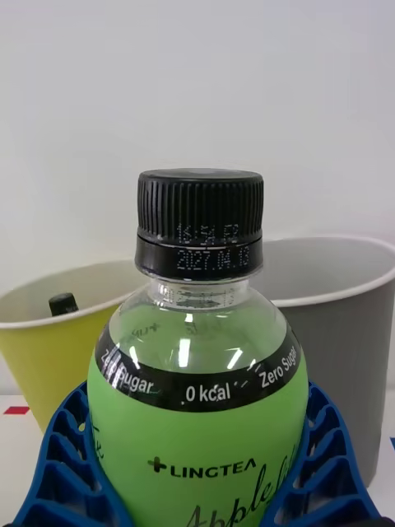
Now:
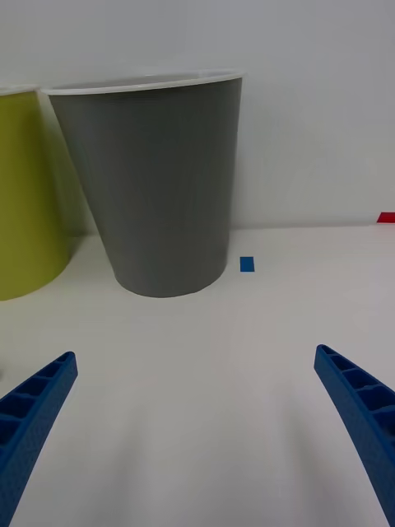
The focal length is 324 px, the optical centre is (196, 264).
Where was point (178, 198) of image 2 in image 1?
[334, 397]
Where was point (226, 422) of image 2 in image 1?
out of view
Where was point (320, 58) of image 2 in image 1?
out of view
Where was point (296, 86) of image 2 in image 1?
out of view
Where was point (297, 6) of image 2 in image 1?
out of view
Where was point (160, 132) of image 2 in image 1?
[322, 336]
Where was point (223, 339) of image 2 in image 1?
out of view
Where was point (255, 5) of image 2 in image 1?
[380, 175]
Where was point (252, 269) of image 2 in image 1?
out of view
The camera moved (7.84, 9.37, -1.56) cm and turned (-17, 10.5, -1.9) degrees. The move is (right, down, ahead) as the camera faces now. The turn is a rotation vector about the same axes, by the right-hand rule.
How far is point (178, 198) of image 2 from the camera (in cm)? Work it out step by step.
Same point in image 1: (334, 397)
Lens distortion: small
With the camera's turn undone = (334, 397) rotated by (17, -10.5, 1.9) degrees = (259, 293)
Parallax in y = 293 − 198 = 95 px
Pixels from centre = 293 − 264 = 29 px
Depth = (focal length × move down − pixels from centre × move ahead) / parallax = (324 × 9.37 − 29 × (-1.56)) / 95 = (3035.88 − (-45.24)) / 95 = 3081.12 / 95 = 32.4 cm
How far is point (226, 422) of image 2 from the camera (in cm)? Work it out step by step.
Same point in image 1: out of view, so can't triangulate
Estimated depth ≈ 26.1 cm
